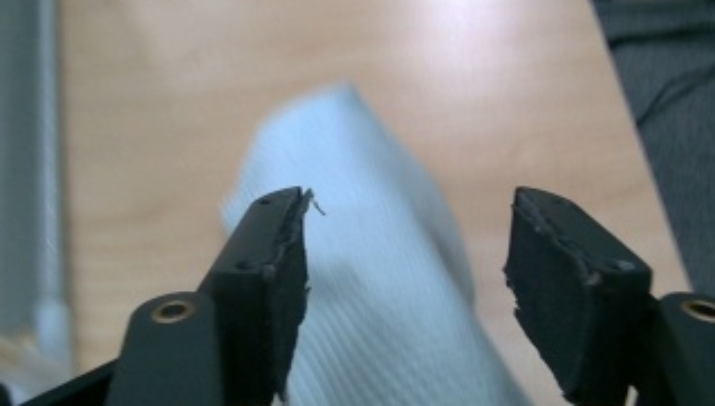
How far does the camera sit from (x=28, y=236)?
21.3cm

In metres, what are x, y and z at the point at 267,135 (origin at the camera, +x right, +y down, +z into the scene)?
(-0.034, -0.026, 0.188)

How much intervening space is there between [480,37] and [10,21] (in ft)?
0.979

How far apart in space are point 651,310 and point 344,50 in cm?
21.9

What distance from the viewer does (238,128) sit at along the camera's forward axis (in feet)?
0.770

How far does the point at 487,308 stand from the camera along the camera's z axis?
0.557 feet

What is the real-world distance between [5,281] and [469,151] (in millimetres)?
201

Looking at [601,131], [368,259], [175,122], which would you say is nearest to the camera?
[368,259]

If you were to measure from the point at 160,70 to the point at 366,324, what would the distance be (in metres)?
0.208

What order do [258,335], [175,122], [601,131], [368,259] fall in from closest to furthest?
[258,335] < [368,259] < [601,131] < [175,122]

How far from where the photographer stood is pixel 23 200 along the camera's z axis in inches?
8.87

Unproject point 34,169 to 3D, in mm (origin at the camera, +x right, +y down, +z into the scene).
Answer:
(-155, -16, 236)

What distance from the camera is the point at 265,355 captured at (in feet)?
0.240

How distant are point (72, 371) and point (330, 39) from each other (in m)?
0.195

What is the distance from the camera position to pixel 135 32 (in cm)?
29.3

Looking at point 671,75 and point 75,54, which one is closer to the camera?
point 75,54

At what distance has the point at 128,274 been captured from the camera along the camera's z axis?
0.641 feet

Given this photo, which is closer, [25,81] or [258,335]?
[258,335]

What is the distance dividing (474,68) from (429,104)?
3.3 centimetres

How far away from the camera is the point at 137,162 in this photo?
0.755 feet

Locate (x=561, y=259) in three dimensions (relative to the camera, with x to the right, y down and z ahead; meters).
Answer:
(0.033, 0.009, 0.077)

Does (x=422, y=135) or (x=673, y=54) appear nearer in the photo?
(x=422, y=135)

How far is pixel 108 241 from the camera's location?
20.6cm
